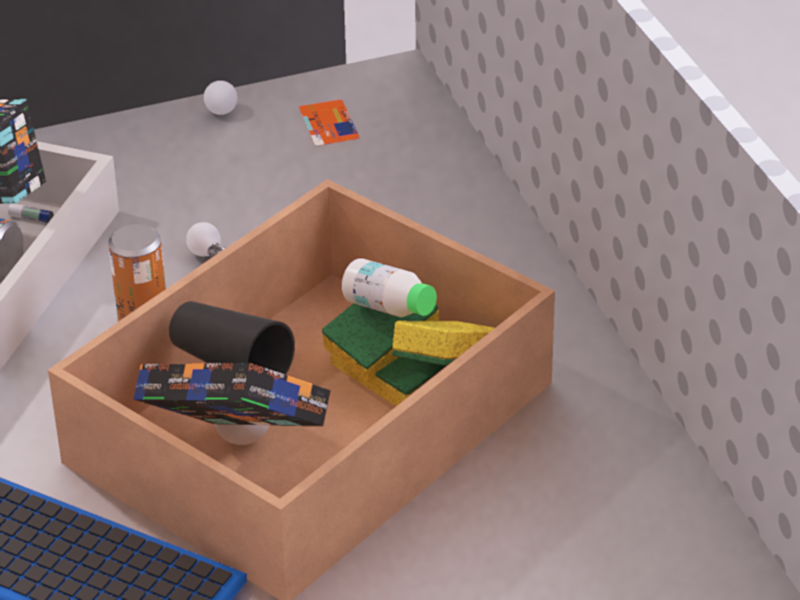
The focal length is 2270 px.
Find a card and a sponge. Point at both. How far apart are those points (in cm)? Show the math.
Card: at (329, 122), depth ≈ 268.4 cm
Sponge: at (435, 340), depth ≈ 220.2 cm
Gap across the image ≈ 27.6 cm
Depth gap = 268.4 − 220.2 = 48.2 cm
Distance = √(gap across the image² + depth gap²) = √(27.6² + 48.2²) = 55.5 cm
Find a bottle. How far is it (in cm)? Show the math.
Position in the image: (387, 289)
Edge pixels: (383, 311), (395, 268)
Size in the image = √((395 − 383)² + (311 − 268)²) = 45 px
Actual size ≈ 4.4 cm
Depth = focal length × actual size / size in the image = 2270 × 4.4 / 45 = 222.0 cm
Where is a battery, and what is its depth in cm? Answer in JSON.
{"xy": [30, 213], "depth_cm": 252.7}
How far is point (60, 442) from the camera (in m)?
2.208
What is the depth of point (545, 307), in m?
2.234
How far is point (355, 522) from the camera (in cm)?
211.2
